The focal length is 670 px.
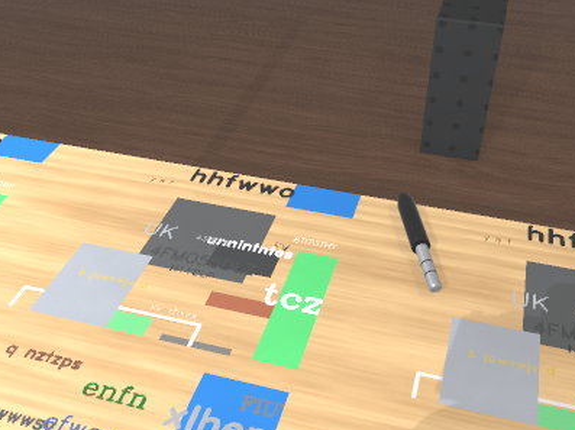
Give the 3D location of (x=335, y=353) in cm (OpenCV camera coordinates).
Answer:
(2.1, 6.2, 29.6)

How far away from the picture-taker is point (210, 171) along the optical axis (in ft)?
1.32

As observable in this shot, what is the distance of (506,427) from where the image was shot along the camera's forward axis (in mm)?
264

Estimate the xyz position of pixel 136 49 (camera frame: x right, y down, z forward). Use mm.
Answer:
(-432, -475, 1961)

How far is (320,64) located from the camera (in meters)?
1.87

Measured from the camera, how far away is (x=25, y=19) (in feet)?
7.00

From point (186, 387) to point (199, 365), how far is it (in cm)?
1.2

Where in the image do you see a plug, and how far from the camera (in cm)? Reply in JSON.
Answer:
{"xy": [417, 239], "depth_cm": 33.8}

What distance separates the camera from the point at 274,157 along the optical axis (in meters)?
1.53

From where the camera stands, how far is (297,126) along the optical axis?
1.63 meters

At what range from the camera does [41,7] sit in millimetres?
2201

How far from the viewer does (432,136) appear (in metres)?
1.50

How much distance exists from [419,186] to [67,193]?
1128mm
